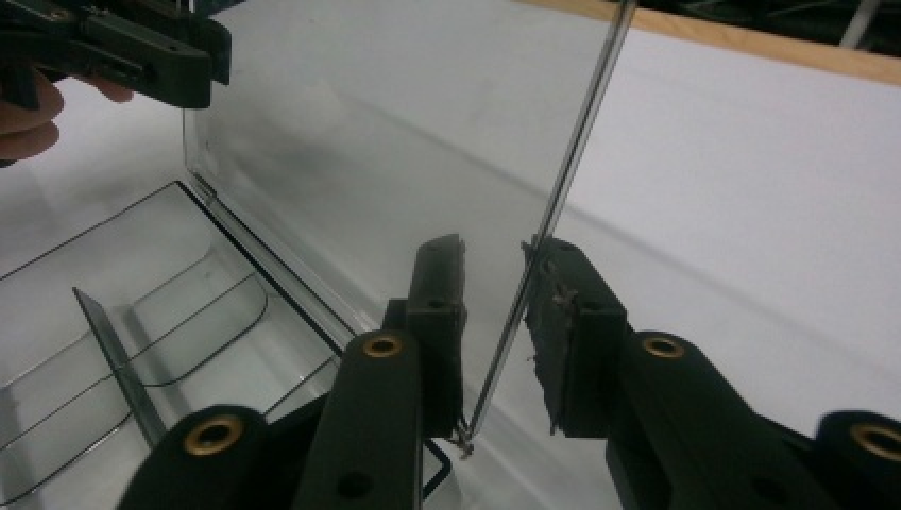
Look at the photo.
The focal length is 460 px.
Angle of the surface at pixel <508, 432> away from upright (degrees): 90°
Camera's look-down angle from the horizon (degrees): 48°
